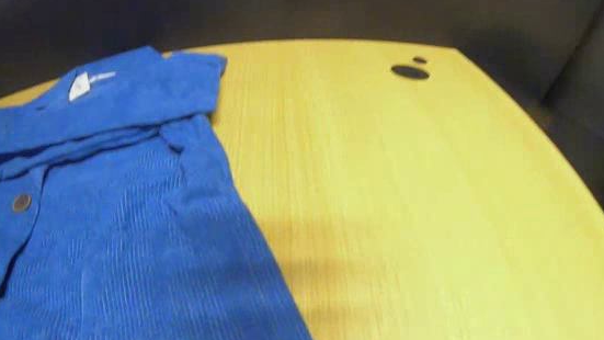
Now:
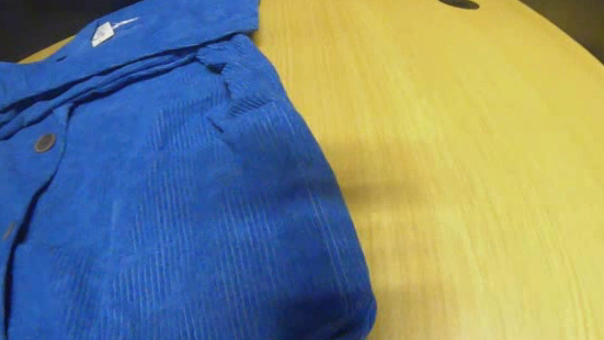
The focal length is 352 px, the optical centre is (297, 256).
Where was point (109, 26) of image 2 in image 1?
[86, 79]
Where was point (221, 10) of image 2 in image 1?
[186, 84]
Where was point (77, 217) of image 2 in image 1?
[51, 282]
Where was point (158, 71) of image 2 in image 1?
[125, 144]
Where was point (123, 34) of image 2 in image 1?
[98, 92]
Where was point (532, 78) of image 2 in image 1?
[468, 151]
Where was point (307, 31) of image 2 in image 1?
[263, 103]
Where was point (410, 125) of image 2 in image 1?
[343, 208]
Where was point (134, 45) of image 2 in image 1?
[105, 112]
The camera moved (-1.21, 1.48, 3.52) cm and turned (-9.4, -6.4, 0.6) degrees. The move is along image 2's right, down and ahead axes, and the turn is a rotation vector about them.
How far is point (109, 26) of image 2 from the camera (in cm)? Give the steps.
Match in image 1: (86, 79)
Lens distortion: too large to triangulate
Estimated depth ~ 36.8 cm
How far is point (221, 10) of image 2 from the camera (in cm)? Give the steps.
Match in image 1: (186, 84)
Lens distortion: too large to triangulate
Estimated depth ~ 29.8 cm
